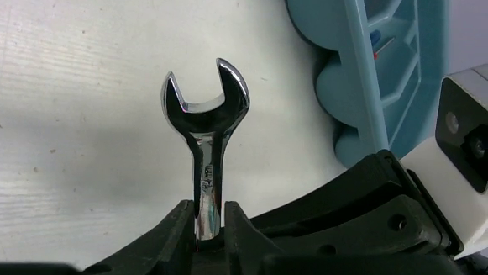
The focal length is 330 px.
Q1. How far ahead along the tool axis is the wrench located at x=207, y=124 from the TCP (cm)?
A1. 1 centimetre

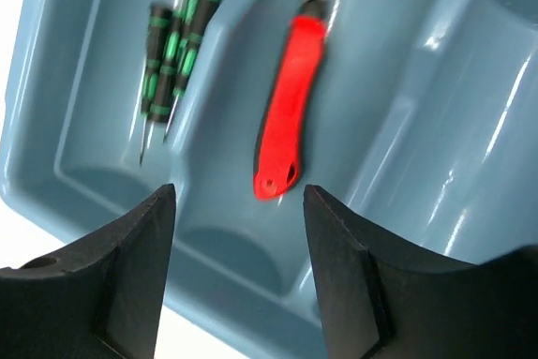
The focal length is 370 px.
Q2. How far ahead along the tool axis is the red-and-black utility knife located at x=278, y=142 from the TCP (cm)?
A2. 10 centimetres

